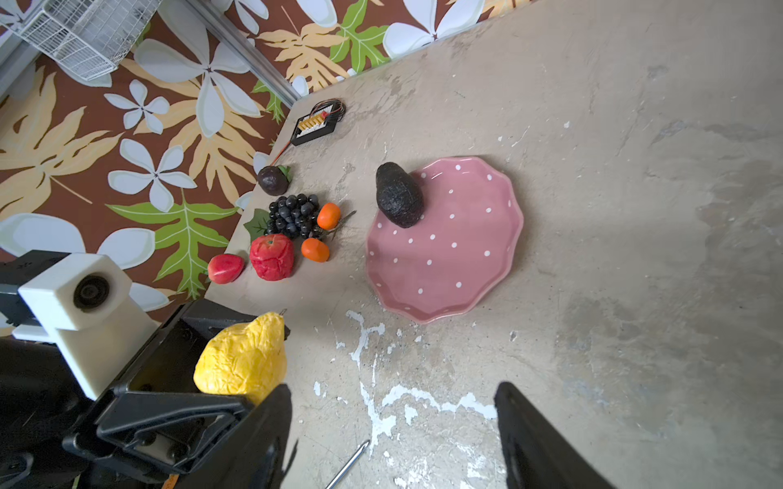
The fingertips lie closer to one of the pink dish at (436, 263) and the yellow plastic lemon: the yellow plastic lemon.
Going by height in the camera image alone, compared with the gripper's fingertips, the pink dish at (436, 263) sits higher.
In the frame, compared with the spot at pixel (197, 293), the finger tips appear lower.
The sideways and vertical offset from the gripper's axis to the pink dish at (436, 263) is 5.6 centimetres to the right and 7.7 centimetres down.
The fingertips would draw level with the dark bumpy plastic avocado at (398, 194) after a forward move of 25.3 centimetres.
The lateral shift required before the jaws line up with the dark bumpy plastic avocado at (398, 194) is 1.2 centimetres to the right.
